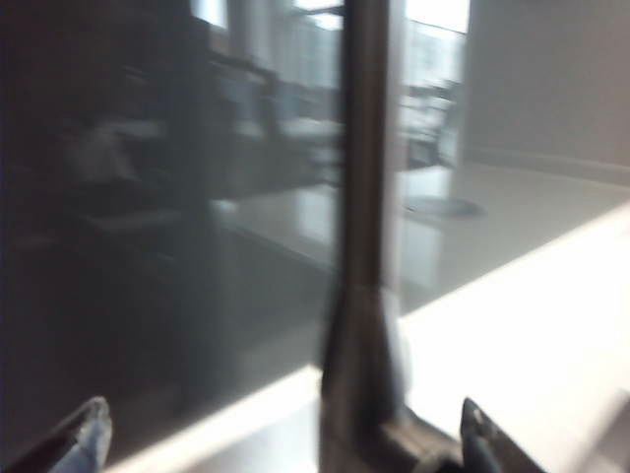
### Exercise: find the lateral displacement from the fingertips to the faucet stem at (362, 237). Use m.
It's 0.024 metres to the right.

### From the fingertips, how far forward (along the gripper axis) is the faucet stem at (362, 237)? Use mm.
94 millimetres along the approach axis.

